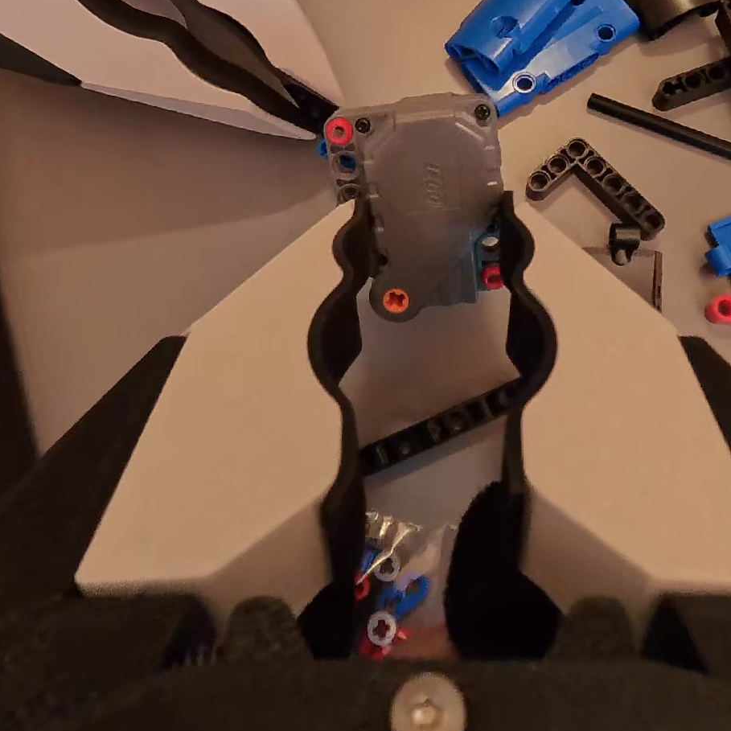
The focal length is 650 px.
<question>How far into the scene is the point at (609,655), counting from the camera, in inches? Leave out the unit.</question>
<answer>2.3</answer>
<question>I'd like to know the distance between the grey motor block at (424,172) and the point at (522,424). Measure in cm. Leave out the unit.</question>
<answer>7.7</answer>
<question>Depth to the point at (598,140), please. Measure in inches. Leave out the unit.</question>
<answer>7.6</answer>
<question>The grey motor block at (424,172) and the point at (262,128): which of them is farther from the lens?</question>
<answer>point at (262,128)</answer>
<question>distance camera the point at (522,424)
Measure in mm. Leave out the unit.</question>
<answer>80</answer>
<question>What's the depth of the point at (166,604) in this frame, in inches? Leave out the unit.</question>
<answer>2.6</answer>
